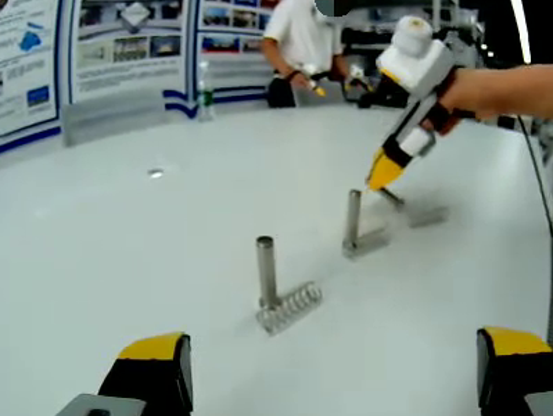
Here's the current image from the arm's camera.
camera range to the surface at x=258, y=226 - 12.9 inches
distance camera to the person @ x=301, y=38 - 54.9 inches
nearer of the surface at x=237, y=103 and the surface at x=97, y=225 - The surface at x=97, y=225
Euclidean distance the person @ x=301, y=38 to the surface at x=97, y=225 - 57.4 inches
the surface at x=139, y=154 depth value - 25.2 inches
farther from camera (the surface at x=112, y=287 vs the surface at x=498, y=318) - The surface at x=112, y=287
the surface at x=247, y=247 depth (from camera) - 11.4 inches
